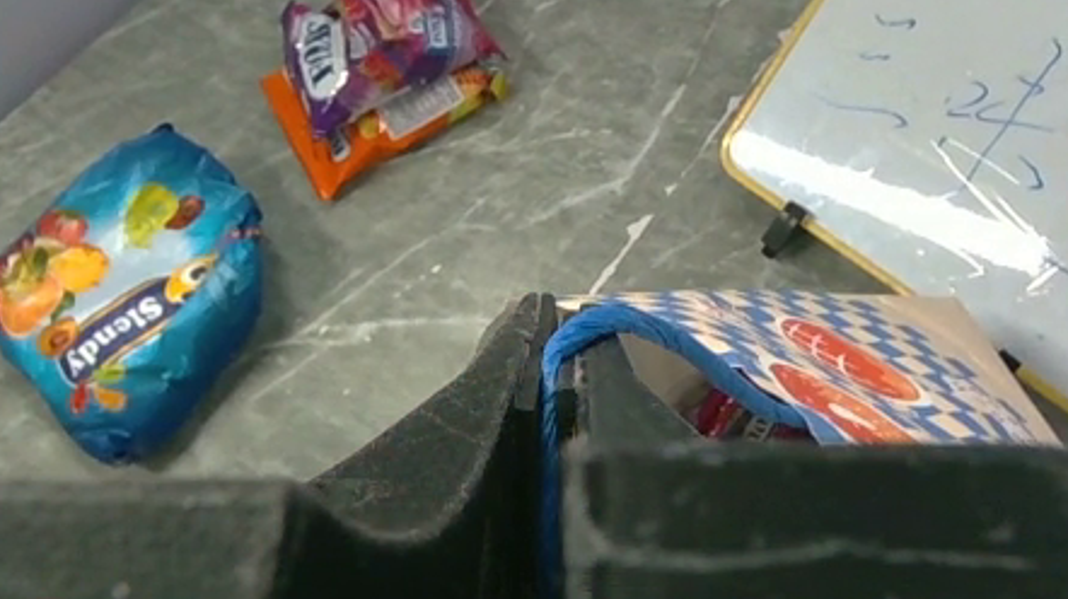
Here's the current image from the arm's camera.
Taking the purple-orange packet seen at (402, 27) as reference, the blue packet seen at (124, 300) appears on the left side in the photo.
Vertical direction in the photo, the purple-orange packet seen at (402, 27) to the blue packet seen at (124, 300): down.
